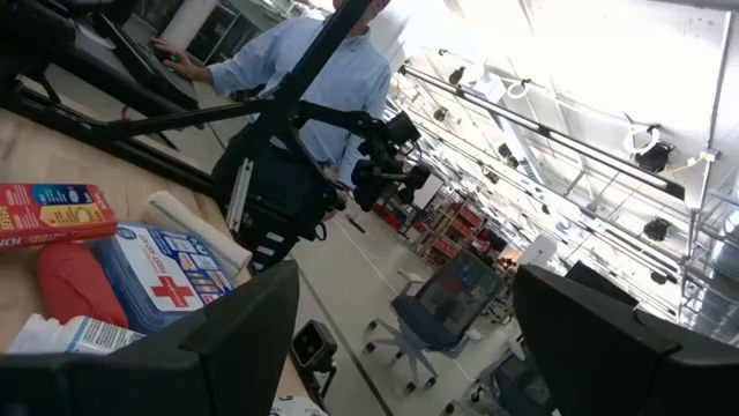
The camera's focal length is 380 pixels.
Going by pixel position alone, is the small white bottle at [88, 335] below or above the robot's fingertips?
below
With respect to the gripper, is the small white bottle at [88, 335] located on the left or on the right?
left
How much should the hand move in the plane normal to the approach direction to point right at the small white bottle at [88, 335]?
21.4 centimeters left and 11.7 centimeters down
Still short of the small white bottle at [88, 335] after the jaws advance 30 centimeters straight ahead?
no
